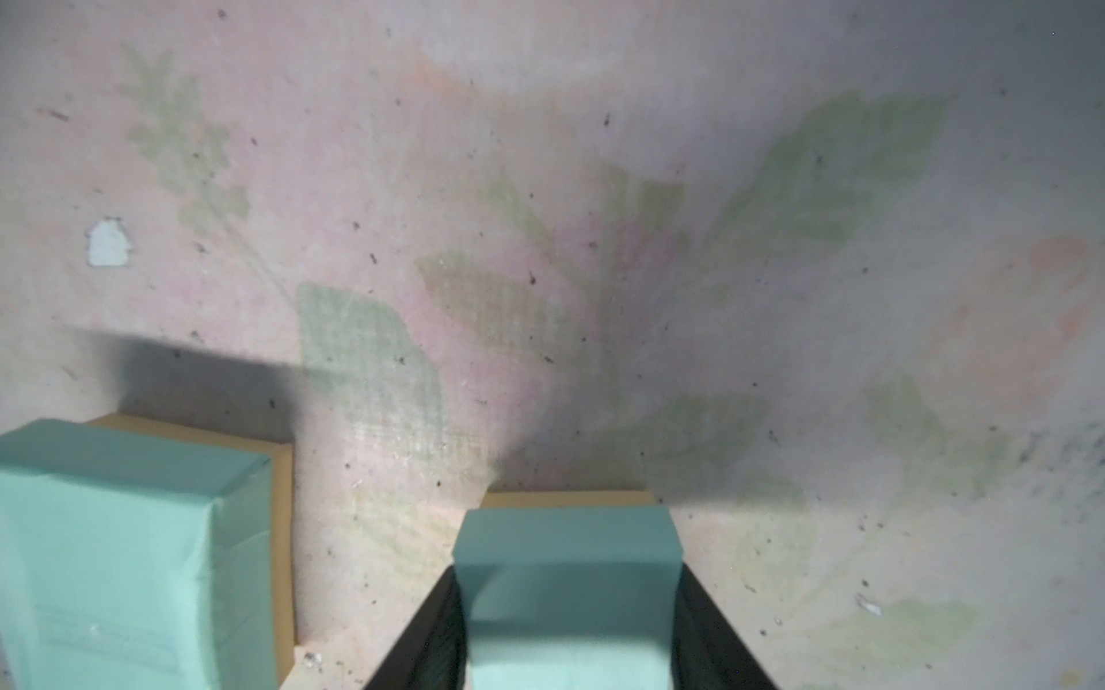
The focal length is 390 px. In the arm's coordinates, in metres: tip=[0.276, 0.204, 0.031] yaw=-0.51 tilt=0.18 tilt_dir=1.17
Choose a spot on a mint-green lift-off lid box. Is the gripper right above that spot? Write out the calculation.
Mint-green lift-off lid box: pixel (136, 566)
Where the gripper would land: (560, 578)
Gap right in the picture ~ -0.093 m
Gap up in the picture ~ 0.011 m
Picture right, in the arm's axes = (cos(yaw), sin(yaw)) = (cos(-0.51), sin(-0.51)) = (0.873, -0.488)
Picture up, in the arm's axes = (-sin(yaw), cos(yaw)) = (0.488, 0.873)
Move = gap right * picture right + gap up * picture up = -0.093 * (0.873, -0.488) + 0.011 * (0.488, 0.873) = (-0.076, 0.055) m
Goal = tip + move = (0.276, 0.204) + (-0.076, 0.055) = (0.200, 0.259) m
Distance to move = sqrt((-0.076)**2 + 0.055**2) = 0.094 m
Lined up (within 0.02 m)? 0.094 >= 0.02, so no
